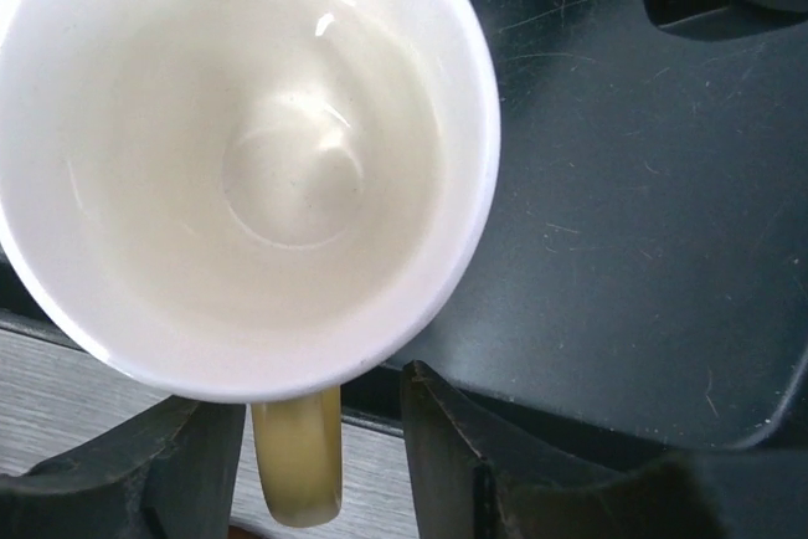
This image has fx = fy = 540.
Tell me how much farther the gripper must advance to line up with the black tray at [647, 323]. Looks like 3.3 cm.
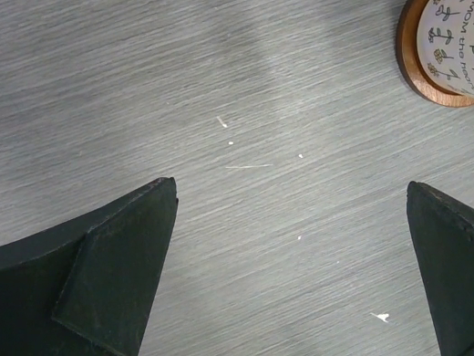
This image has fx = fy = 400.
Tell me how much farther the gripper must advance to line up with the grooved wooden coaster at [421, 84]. Looks like 14.8 cm.
